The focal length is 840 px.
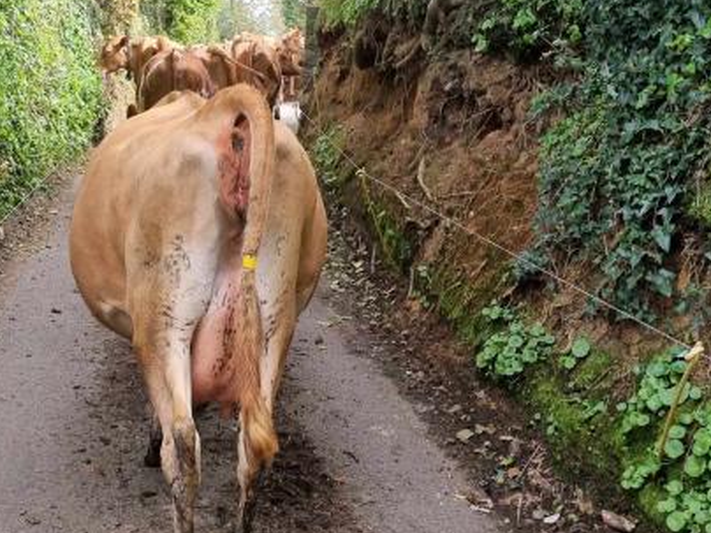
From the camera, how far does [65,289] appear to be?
21.5 feet

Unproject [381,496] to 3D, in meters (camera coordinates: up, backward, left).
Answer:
(-1.10, -4.06, -0.12)

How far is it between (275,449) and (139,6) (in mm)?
22316

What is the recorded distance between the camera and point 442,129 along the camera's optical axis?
23.2ft

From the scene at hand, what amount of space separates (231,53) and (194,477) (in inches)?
200

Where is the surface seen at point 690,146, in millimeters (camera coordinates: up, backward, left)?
(552, -3994, -1532)

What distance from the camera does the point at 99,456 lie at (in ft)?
13.7

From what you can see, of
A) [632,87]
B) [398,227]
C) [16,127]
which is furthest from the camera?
[16,127]

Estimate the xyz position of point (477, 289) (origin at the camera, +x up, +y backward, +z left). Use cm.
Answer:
(-14, -539, -76)

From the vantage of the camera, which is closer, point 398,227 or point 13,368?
point 13,368

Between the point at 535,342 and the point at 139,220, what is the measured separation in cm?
236

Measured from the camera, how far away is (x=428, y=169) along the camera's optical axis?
22.7ft

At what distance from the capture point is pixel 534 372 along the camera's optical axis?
15.0 ft

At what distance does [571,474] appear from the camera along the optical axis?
4031 mm

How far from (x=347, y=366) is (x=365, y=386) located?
12.1 inches

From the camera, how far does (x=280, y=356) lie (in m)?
3.19

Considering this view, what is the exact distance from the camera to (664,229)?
3.96 meters

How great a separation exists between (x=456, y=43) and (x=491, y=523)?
429cm

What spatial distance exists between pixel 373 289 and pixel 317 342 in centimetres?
122

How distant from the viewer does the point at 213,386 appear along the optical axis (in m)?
3.10

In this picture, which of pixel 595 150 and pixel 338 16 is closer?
pixel 595 150

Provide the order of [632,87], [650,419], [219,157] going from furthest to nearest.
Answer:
[632,87] → [650,419] → [219,157]

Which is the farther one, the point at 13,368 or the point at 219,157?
the point at 13,368
